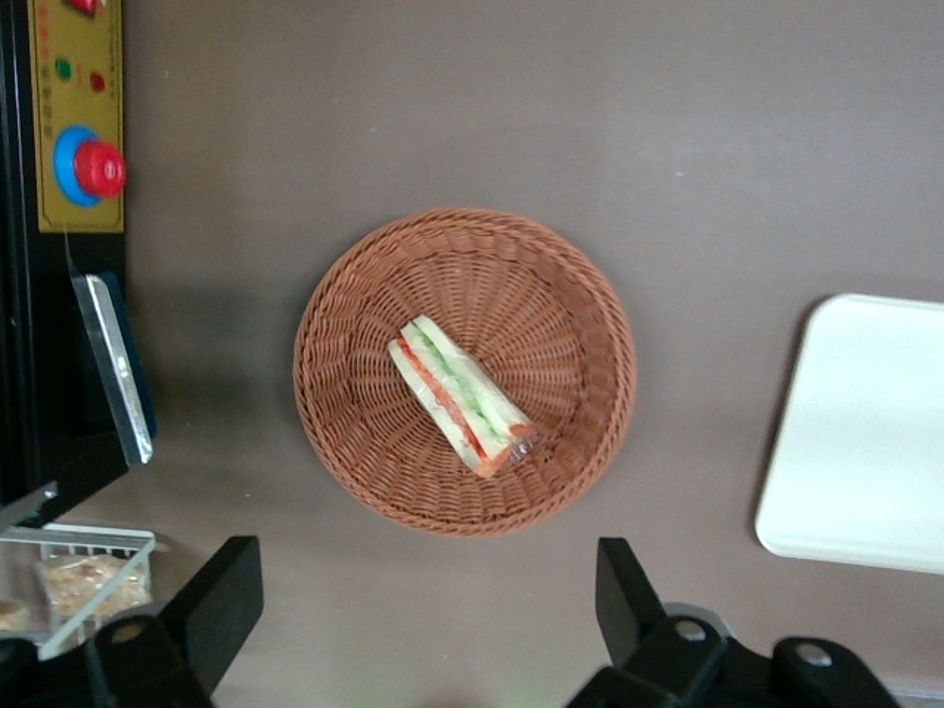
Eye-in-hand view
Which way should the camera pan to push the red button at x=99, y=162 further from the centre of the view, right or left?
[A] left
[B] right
[B] right
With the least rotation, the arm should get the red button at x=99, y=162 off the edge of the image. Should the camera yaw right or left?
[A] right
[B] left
[A] right
